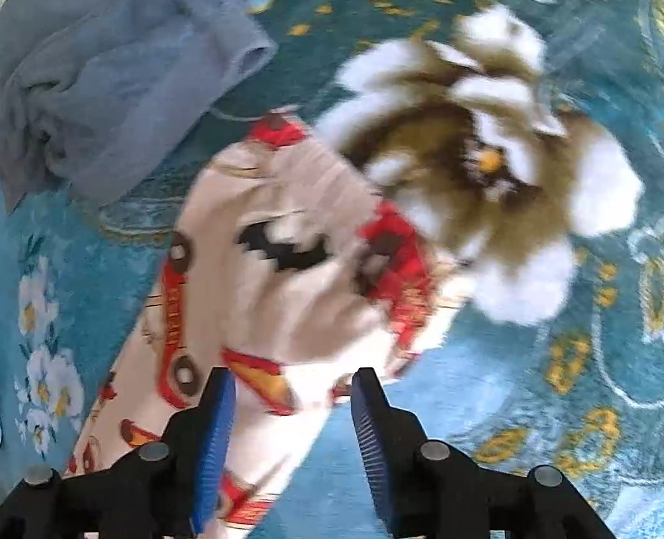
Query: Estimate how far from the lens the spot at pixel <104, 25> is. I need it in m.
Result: about 0.180 metres
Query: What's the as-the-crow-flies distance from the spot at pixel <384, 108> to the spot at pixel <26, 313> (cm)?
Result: about 36.7 centimetres
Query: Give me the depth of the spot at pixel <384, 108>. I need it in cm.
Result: about 18.3 centimetres
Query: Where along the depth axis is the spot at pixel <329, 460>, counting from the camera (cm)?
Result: about 19.3 centimetres
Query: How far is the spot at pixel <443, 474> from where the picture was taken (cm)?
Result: about 6.9 centimetres
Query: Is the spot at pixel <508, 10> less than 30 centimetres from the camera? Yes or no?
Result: yes
